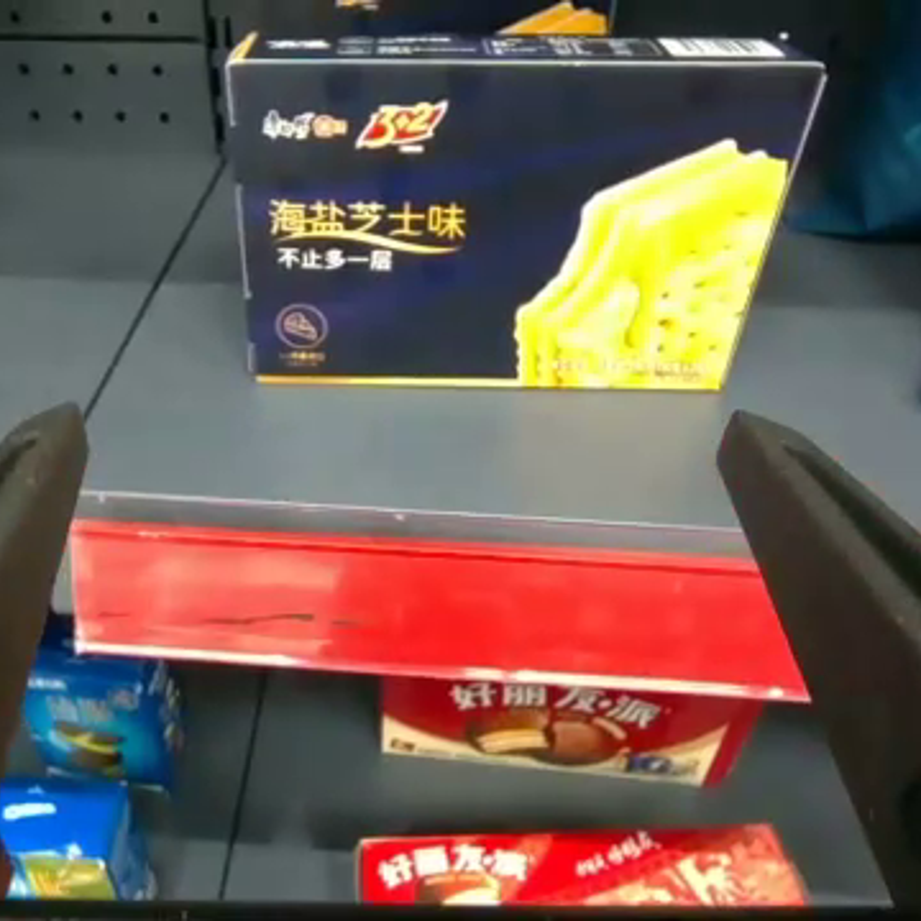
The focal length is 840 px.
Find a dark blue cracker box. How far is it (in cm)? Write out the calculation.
Location: (518, 211)
Opposite edges: (236, 193), (783, 205)
Size in the image = √((783 − 236)² + (205 − 193)²) = 547 px
Real size ≈ 17.2 cm
Depth = focal length × real size ÷ size in the image = 840 × 17.2 ÷ 547 = 26.4 cm
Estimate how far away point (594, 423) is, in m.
0.29
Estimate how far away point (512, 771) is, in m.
0.63
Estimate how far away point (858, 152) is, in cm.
39.0
